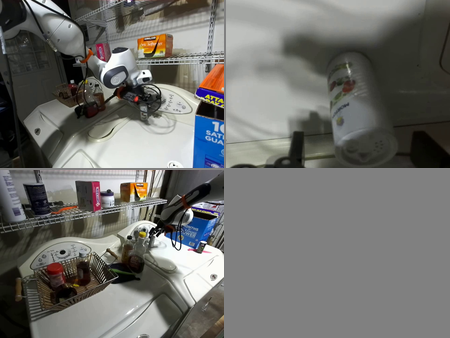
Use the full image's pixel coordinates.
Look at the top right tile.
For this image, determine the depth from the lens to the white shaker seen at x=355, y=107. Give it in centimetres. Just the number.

16.2

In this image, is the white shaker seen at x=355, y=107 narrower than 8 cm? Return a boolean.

true

